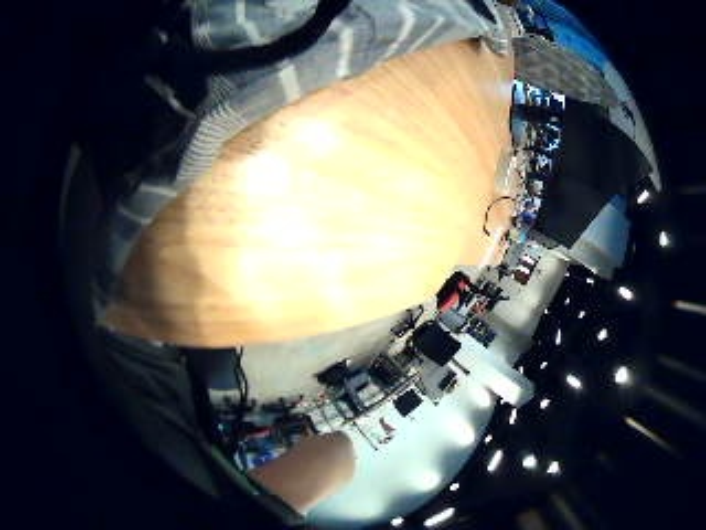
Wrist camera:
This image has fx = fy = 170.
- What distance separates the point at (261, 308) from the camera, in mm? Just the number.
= 72
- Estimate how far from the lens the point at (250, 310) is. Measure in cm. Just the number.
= 6.9
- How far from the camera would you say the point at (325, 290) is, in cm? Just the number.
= 9.1
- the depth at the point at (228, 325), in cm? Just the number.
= 6.4
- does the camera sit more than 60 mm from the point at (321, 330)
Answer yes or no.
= yes
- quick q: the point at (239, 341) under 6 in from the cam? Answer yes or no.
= yes
